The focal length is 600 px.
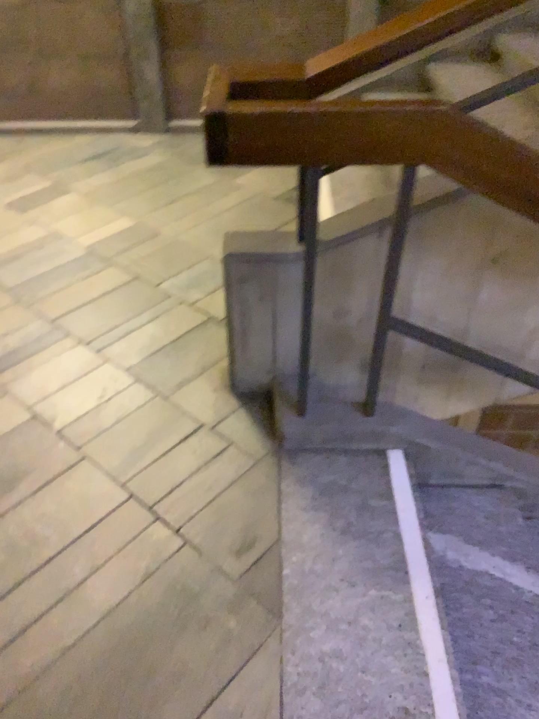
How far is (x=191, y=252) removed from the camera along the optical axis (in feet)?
8.51

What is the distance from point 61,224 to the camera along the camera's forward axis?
2.82 m

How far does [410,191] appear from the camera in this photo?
1.54 m

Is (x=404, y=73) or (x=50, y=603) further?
(x=404, y=73)

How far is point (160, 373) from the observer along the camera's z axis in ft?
6.49

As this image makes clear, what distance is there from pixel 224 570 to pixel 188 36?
3.00m

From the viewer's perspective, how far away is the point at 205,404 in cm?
187

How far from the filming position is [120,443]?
174 centimetres

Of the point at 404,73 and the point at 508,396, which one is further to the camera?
the point at 404,73

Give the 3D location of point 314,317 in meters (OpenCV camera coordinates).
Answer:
(0.13, -0.10, 1.71)

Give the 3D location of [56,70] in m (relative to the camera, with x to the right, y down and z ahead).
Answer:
(-1.23, -1.63, 3.47)

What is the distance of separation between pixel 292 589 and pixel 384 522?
0.30 meters

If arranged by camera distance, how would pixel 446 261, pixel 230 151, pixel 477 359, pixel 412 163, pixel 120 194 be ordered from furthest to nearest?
pixel 120 194
pixel 477 359
pixel 446 261
pixel 412 163
pixel 230 151

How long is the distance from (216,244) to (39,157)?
1.56 metres

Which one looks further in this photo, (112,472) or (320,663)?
(112,472)

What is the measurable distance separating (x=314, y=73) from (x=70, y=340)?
4.19 ft

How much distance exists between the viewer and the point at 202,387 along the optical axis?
1.92m

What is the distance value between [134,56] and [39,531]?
2.84 m

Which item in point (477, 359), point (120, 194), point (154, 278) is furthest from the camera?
point (120, 194)

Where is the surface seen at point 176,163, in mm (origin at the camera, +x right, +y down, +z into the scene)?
(-513, -1059, 3367)

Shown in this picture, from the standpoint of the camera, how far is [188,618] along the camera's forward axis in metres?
1.33

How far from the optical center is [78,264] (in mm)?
2533

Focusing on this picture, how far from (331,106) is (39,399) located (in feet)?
4.17
